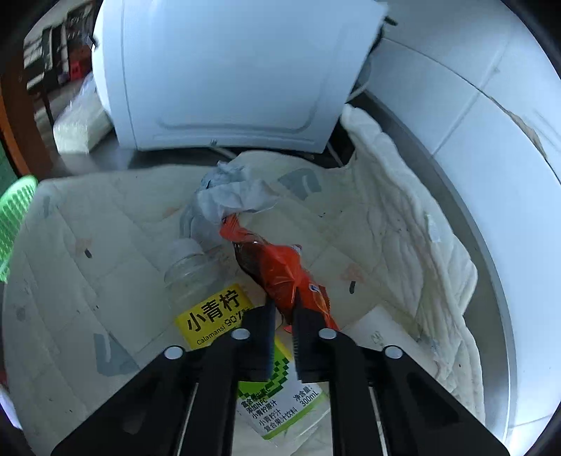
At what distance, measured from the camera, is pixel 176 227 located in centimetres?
19.1

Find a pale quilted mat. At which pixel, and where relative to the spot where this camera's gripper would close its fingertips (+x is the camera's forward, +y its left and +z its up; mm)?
(385, 224), offset (83, -113, 52)

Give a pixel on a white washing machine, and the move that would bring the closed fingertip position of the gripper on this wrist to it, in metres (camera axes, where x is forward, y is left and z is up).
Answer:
(238,77), offset (0.049, 0.044, 0.207)

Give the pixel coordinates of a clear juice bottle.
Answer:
[207, 291]

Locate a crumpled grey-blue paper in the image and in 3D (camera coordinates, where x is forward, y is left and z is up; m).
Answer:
(228, 196), at (0.151, 0.037, 0.031)

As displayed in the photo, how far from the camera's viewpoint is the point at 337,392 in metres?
0.049

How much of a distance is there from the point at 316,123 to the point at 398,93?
0.130m

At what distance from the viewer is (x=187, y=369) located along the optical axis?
0.062 meters

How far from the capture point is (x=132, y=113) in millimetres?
181

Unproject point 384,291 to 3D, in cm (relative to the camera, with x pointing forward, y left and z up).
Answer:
(20.3, -11.0, -5.5)

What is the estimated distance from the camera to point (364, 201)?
240mm

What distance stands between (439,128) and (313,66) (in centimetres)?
15.6

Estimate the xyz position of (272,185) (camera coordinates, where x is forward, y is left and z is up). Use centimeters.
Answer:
(22.9, 0.8, 5.8)

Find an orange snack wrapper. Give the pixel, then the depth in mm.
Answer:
(280, 270), 111 mm

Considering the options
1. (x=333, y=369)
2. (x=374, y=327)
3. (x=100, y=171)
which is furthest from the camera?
(x=100, y=171)

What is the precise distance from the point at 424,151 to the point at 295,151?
6.91 inches

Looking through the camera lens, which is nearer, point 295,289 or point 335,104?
point 295,289

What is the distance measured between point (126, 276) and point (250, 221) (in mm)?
130

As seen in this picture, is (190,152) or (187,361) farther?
(190,152)

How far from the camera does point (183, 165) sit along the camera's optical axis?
0.238 meters

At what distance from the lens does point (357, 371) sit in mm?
56

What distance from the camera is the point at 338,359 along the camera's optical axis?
63 millimetres
